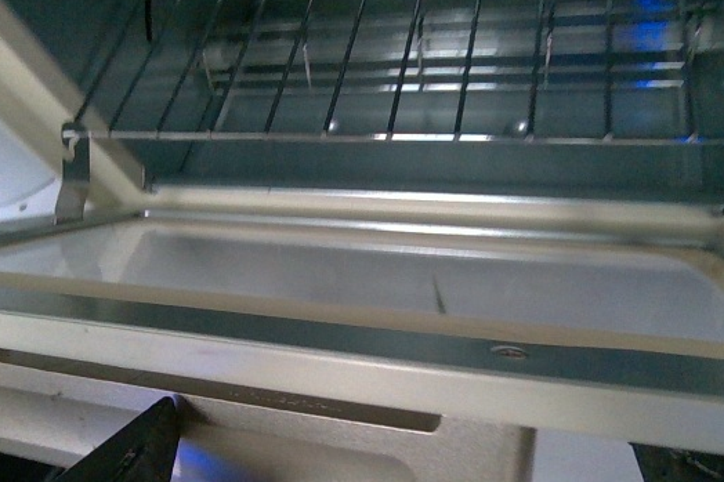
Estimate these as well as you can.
Which side would I find the bar handle at column 254, row 457 on relative to my fingers, left or right?
Options: right | left
left
please estimate depth for the bar handle at column 254, row 457
Options: 0.10m | 0.16m
0.10m
